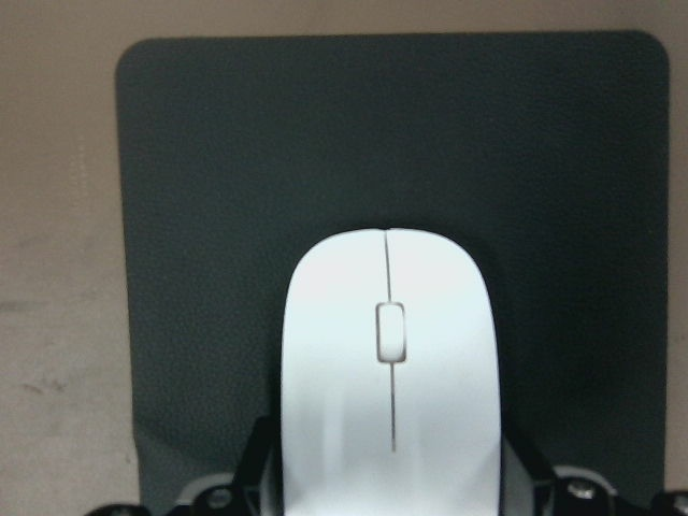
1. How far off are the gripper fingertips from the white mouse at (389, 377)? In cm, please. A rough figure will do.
4
